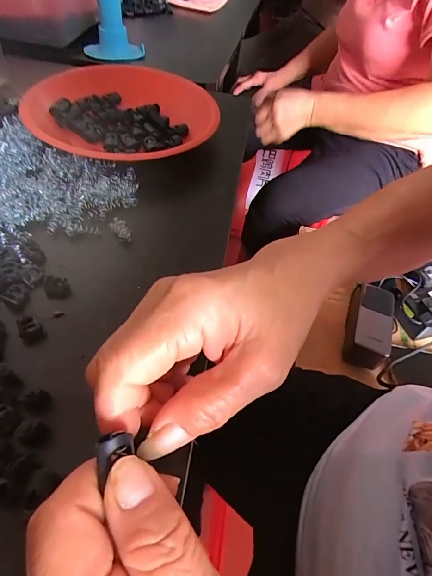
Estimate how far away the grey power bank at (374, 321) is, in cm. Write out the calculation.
Edges: (380, 288), (371, 350)
Actual size ≈ 9.4 cm
Size in the image = √((380 - 371)² + (350 - 288)²) = 63 px
Focal length ≈ 340 px
Depth = focal length × actual size / size in the image = 340 × 9.4 / 63 = 50.7 cm
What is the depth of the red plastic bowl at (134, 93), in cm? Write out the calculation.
Edges: (18, 112), (219, 112)
Actual size ≈ 21.3 cm
Size in the image = 219 - 18 = 201 px
Depth = focal length × actual size / size in the image = 340 × 21.3 / 201 = 36.0 cm
